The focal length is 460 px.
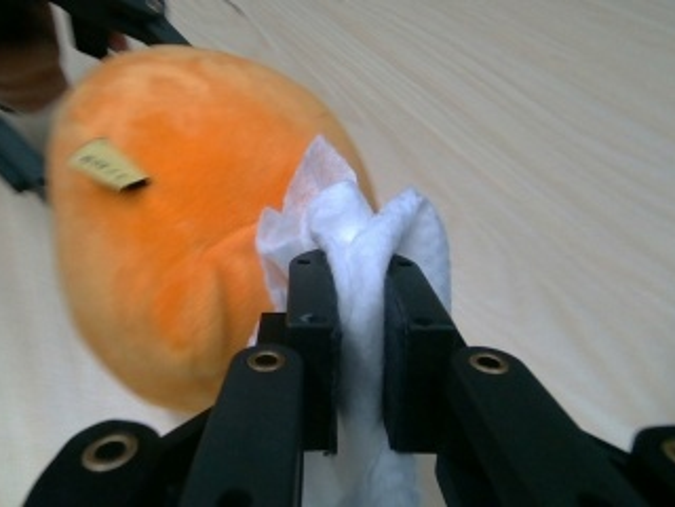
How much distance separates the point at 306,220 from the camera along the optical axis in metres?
0.108

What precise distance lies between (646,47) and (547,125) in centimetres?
13.3

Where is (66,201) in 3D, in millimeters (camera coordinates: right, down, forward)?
(-77, -15, 124)

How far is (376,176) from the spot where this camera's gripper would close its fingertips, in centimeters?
16.1

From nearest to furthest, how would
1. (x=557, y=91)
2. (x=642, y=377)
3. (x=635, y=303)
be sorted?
1. (x=642, y=377)
2. (x=635, y=303)
3. (x=557, y=91)

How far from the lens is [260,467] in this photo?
0.049m

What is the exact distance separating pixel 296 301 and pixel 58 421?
0.155 m

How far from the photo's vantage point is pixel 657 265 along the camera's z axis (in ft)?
0.755

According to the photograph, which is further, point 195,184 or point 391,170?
point 391,170

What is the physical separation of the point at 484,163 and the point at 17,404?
10.31 inches

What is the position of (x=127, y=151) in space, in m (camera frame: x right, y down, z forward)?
(-0.056, -0.027, 0.117)

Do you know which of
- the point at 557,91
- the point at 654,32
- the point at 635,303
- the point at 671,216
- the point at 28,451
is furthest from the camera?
the point at 654,32

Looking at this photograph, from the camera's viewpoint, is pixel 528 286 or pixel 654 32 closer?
pixel 528 286

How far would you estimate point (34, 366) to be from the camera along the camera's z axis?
0.190m

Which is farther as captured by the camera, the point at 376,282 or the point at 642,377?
the point at 642,377

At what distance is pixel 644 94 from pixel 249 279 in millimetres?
326

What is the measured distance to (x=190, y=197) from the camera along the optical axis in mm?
119

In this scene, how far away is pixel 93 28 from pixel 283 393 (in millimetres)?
198

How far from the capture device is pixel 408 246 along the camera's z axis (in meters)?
0.114

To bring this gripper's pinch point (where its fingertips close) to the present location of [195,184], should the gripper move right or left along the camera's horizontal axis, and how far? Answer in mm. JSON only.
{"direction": "left", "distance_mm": 38}

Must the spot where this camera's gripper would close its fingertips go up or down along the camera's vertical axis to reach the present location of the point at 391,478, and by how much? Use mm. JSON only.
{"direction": "down", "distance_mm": 33}

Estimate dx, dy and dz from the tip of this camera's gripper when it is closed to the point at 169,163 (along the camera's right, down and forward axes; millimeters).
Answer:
(-44, -30, 5)

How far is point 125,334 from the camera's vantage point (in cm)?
12.0

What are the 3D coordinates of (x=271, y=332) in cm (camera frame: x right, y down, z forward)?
(-1.2, 1.4, 8.2)

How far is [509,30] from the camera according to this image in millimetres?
365

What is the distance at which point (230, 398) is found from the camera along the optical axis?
0.194 ft

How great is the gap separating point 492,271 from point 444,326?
16.3cm
